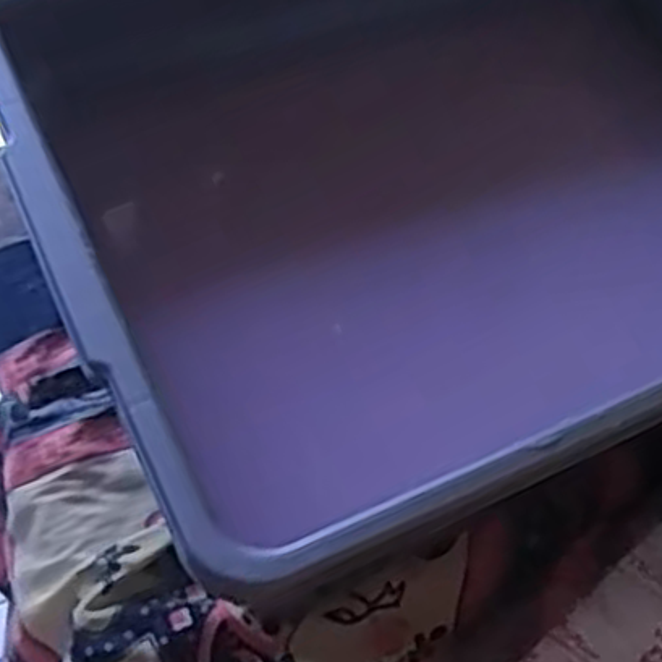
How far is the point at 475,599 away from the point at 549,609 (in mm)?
32

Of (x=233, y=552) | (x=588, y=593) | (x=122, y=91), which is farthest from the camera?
(x=122, y=91)

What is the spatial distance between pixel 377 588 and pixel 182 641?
0.082 meters

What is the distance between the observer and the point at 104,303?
38.1 cm

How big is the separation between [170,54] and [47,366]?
16.2cm

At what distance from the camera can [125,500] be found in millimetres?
468

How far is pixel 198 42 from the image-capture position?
51.9cm

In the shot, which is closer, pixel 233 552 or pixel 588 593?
pixel 233 552

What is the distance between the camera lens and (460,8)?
567mm

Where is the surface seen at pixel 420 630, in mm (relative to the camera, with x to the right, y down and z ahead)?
(39, 127, 442)

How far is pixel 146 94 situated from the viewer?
527 millimetres

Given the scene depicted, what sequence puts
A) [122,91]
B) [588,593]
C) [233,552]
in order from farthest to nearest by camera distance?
[122,91]
[588,593]
[233,552]

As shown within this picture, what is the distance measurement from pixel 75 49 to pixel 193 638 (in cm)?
27.0

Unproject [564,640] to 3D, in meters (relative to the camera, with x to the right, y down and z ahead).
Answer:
(0.099, 0.131, 0.434)

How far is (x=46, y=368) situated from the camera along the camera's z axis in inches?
19.66

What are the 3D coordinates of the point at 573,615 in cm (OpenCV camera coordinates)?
(10.5, 12.3, 44.0)

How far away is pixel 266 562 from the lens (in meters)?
0.329

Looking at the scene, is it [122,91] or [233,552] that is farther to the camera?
[122,91]

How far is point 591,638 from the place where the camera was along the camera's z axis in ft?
1.414

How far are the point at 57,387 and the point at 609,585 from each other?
26.4 cm

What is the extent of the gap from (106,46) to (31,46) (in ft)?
0.110

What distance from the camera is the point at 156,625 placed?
17.02 inches
